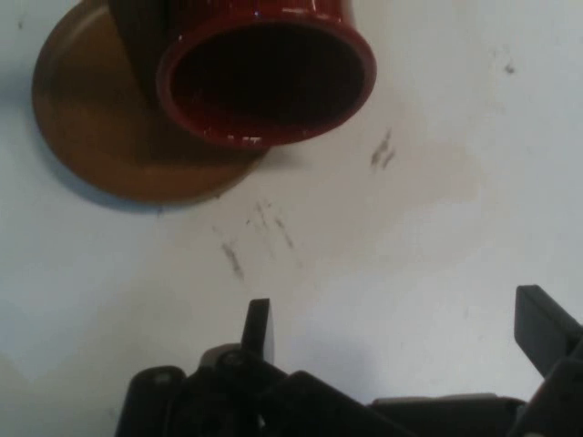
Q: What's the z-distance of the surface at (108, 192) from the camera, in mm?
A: 307 millimetres
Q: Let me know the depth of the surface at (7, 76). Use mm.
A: 337 millimetres
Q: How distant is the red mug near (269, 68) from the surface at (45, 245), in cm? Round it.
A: 16 centimetres
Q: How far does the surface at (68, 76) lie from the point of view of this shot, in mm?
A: 330 millimetres
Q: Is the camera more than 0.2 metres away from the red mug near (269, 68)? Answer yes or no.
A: Yes
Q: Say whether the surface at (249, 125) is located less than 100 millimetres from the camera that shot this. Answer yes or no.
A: No
